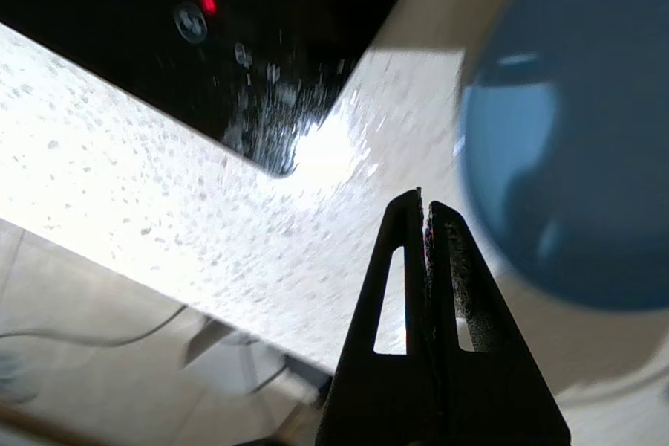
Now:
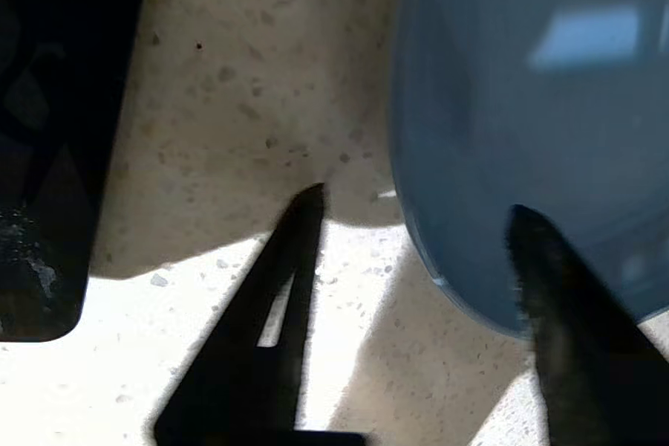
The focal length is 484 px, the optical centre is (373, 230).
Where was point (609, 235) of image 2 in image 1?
[608, 247]
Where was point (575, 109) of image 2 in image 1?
[591, 149]
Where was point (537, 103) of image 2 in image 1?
[562, 137]
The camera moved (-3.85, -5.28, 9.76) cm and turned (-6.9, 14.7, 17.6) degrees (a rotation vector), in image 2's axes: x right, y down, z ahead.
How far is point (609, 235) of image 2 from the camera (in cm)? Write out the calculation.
In image 1: (608, 247)
Lens distortion: small
With the camera's turn undone = (608, 247) rotated by (6.9, -14.7, -17.6) degrees = (458, 142)
Shift in x = 458 - 609 = -151 px
Pixels from centre = 458 - 373 = 85 px
Depth = (focal length * move right - pixels from centre * move ahead) / shift = (484 * (-3.85) - 85 * 9.76) / (-151) = (-1863.4 - 829.6) / (-151) = -2693 / (-151) = 17.8 cm
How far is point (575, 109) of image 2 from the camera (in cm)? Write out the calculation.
In image 1: (591, 149)
Lens distortion: small
With the camera's turn undone = (591, 149) rotated by (6.9, -14.7, -17.6) degrees = (420, 54)
Shift in x = 420 - 575 = -155 px
Pixels from centre = 420 - 373 = 47 px
Depth = (focal length * move right - pixels from centre * move ahead) / shift = (484 * (-3.85) - 47 * 9.76) / (-155) = (-1863.4 - 458.72) / (-155) = -2322.12 / (-155) = 15.0 cm
